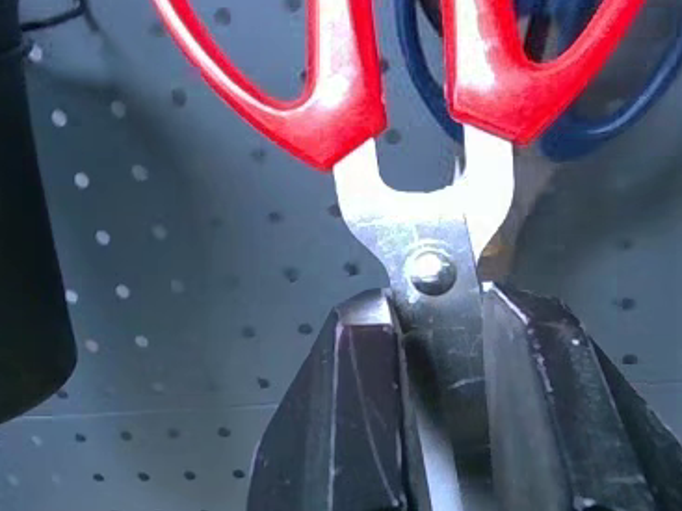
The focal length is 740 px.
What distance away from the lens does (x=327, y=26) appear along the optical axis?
0.320ft

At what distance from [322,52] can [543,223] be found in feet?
0.556

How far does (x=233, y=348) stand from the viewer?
306 millimetres

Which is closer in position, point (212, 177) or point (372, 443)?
point (372, 443)

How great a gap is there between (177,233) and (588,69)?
0.213 m

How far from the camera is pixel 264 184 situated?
26.8 cm

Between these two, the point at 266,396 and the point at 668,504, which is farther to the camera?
the point at 266,396

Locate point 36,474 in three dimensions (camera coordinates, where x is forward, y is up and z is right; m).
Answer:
(0.372, -0.109, -0.151)

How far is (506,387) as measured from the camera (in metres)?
0.088

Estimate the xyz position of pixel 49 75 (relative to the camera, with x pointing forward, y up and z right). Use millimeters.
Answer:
(265, 64, -104)

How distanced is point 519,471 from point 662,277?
0.640ft

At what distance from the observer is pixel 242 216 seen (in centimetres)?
27.6

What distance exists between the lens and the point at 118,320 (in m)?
0.312

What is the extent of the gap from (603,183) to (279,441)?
19.5 cm

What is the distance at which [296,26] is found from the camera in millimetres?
239

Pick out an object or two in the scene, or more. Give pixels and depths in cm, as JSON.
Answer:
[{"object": "red scissors", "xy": [478, 8], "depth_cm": 9.4}]

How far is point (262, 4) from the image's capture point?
0.238 m

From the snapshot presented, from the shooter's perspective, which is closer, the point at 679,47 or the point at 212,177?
the point at 679,47
